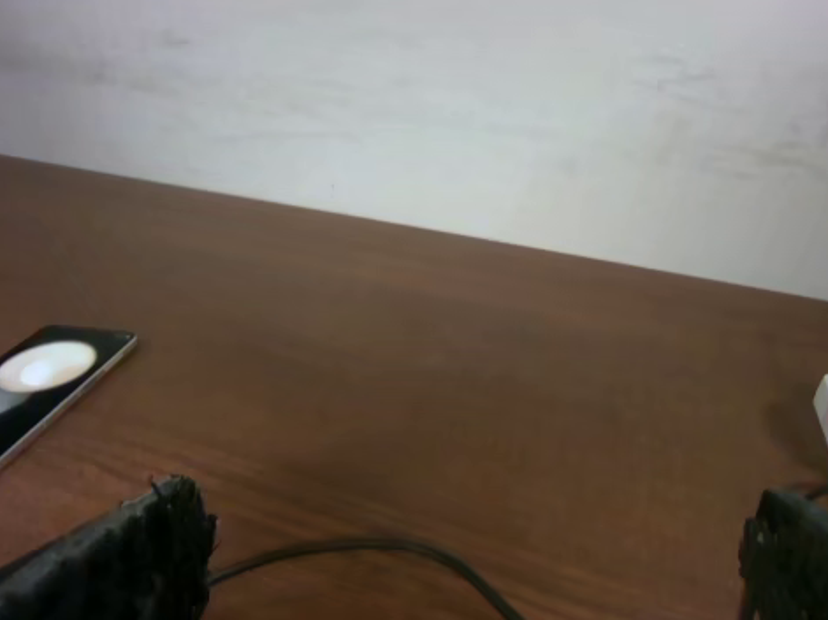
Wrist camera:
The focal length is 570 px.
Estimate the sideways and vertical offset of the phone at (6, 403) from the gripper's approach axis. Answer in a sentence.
It's 295 mm left and 130 mm down.
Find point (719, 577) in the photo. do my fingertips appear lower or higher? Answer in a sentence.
In the photo, the fingertips appear higher than point (719, 577).
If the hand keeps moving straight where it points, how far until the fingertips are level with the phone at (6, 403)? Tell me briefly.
Roughly 216 mm ahead of the tips.
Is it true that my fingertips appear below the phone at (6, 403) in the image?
Yes.
